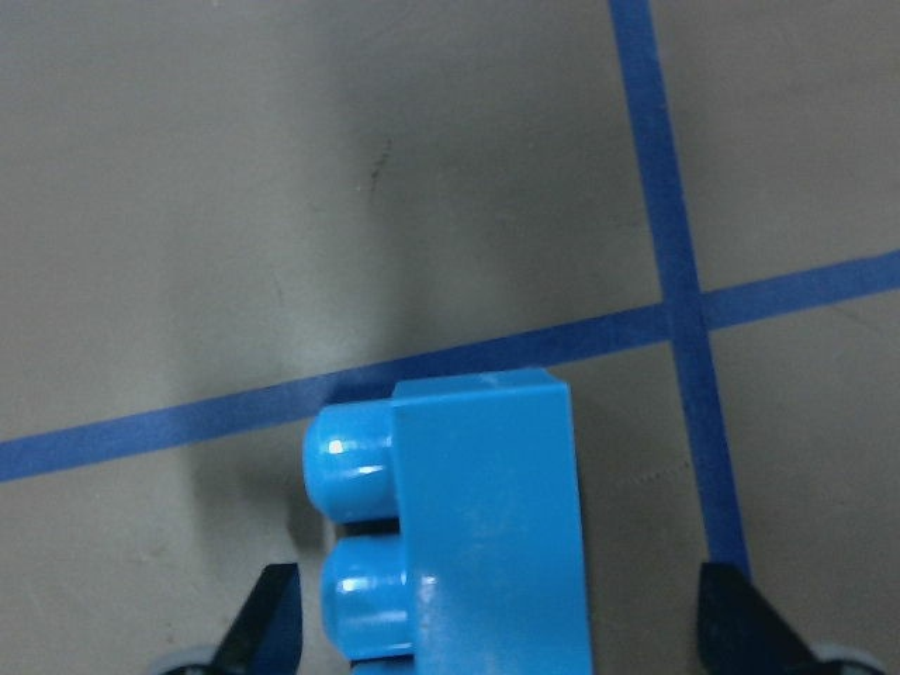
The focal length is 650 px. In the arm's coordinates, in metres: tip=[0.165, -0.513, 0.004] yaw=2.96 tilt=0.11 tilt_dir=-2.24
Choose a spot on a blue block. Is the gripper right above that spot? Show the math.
Blue block: at (464, 457)
Going straight down, the gripper lands at: (504, 574)
Error right in the image: about -0.010 m
Error up in the image: about 0.034 m
Image right, in the arm's axes = (cos(yaw), sin(yaw)) = (cos(2.96), sin(2.96)) = (-0.984, 0.181)
Image up, in the arm's axes = (-sin(yaw), cos(yaw)) = (-0.181, -0.984)
Move = error right * image right + error up * image up = -0.010 * (-0.984, 0.181) + 0.034 * (-0.181, -0.984) = (0.004, -0.035) m
Goal = tip + move = (0.165, -0.513) + (0.004, -0.035) = (0.169, -0.548) m
Length of the move = sqrt(0.004^2 + (-0.035)^2) = 0.035 m
Lined up (within 0.02 m)? 0.035 >= 0.02, so no
